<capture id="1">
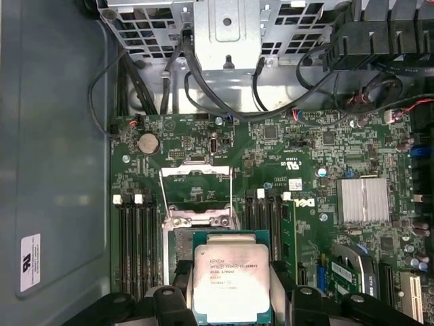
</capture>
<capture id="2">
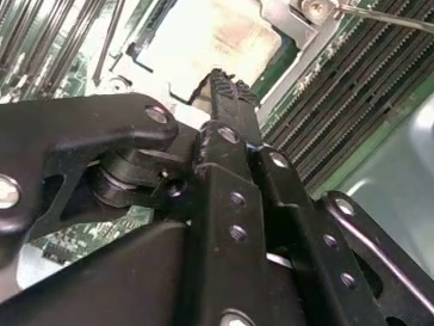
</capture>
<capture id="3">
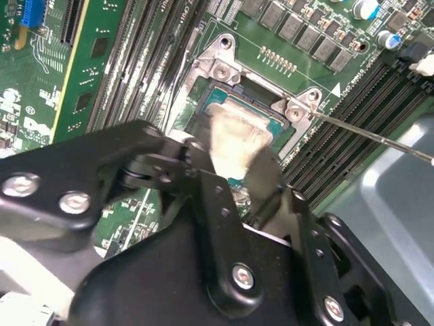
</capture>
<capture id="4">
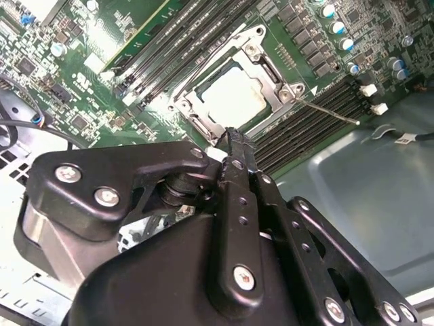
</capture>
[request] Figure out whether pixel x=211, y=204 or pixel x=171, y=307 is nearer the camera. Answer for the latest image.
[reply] pixel x=171, y=307
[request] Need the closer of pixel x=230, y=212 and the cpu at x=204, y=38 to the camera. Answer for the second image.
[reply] pixel x=230, y=212
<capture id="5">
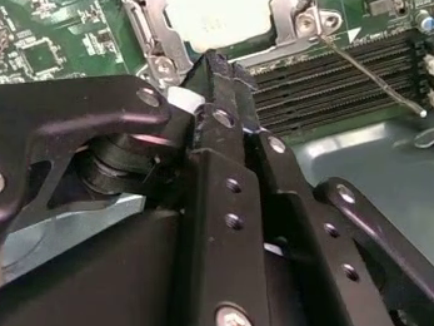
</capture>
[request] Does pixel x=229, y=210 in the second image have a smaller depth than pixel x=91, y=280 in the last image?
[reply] no
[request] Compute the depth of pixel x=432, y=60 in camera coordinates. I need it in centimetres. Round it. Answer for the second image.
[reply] around 19 cm
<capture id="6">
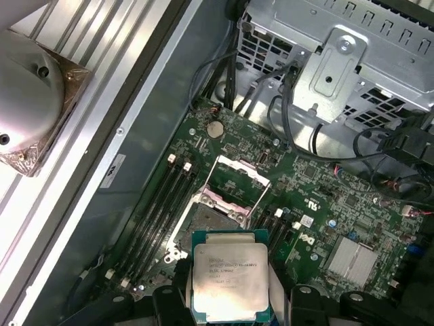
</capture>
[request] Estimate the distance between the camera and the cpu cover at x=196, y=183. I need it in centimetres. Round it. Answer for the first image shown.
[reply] around 27 cm
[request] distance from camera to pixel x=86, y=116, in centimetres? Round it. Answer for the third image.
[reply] around 15 cm
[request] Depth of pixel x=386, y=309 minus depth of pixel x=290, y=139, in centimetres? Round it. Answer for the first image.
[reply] around -17 cm
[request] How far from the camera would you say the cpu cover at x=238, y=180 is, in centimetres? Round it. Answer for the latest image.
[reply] around 32 cm
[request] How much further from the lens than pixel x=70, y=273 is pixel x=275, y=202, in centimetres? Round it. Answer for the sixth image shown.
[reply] around 7 cm
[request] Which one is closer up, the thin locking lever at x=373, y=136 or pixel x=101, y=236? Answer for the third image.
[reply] the thin locking lever at x=373, y=136
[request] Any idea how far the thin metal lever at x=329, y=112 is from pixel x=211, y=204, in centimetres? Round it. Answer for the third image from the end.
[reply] around 17 cm
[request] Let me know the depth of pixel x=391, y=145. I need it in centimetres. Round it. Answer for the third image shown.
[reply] around 10 cm
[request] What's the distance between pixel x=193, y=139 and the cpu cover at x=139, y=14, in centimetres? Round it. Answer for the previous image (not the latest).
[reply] around 13 cm
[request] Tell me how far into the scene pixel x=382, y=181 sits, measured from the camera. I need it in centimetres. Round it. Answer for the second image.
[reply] around 21 cm
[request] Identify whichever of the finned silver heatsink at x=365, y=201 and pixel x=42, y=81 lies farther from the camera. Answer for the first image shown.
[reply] the finned silver heatsink at x=365, y=201
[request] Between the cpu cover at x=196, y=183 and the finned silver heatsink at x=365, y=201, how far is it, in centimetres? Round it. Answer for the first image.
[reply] around 16 cm
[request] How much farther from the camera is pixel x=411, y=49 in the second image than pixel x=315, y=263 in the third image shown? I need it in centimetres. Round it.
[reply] 11 cm
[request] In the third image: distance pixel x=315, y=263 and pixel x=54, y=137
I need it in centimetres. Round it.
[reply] around 13 cm
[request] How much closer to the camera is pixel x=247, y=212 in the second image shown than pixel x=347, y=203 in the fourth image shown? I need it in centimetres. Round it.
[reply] 10 cm
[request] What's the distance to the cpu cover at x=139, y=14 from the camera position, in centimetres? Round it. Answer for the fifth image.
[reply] around 22 cm
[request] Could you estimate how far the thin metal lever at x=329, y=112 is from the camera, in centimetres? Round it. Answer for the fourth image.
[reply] around 23 cm
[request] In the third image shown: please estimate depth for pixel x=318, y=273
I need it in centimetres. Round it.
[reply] around 8 cm
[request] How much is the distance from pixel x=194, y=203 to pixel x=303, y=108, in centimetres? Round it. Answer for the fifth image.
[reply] around 18 cm
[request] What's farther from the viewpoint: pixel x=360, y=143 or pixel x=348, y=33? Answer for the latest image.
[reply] pixel x=360, y=143
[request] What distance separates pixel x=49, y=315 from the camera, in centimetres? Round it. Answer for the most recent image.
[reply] around 23 cm
